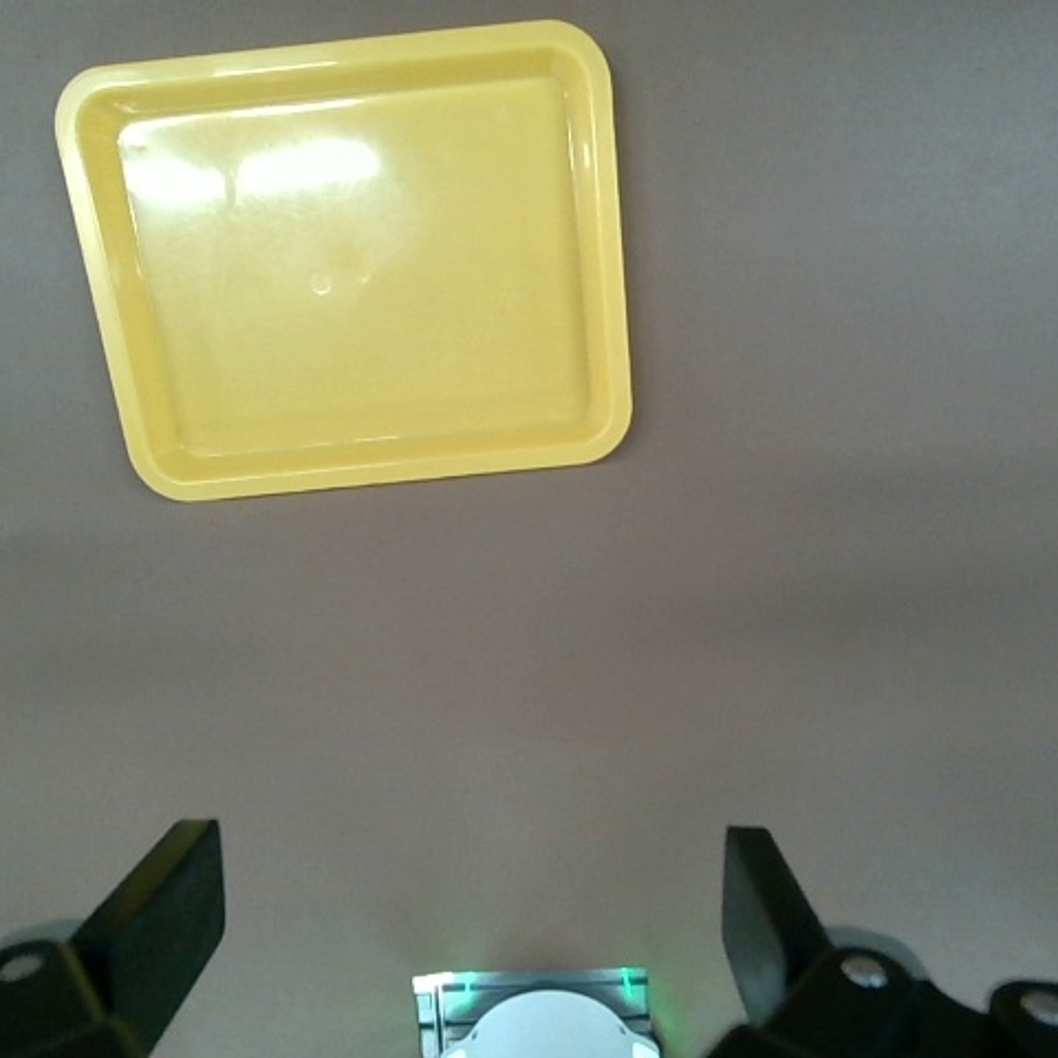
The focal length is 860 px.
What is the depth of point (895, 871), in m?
0.683
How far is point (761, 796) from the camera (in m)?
0.663
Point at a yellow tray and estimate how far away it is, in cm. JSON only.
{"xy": [353, 241], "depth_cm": 55.0}
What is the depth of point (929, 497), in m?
0.599
